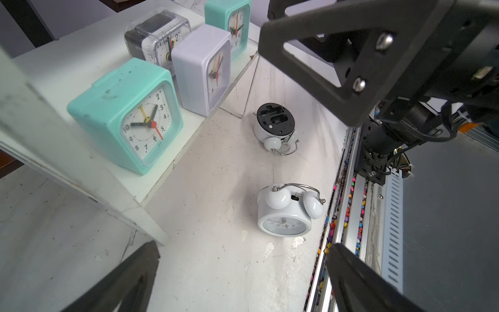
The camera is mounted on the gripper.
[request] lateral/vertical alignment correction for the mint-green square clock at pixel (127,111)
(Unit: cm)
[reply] 7.2 cm to the left; 6.2 cm up
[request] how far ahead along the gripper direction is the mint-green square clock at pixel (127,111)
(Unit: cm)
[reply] approx. 4.4 cm
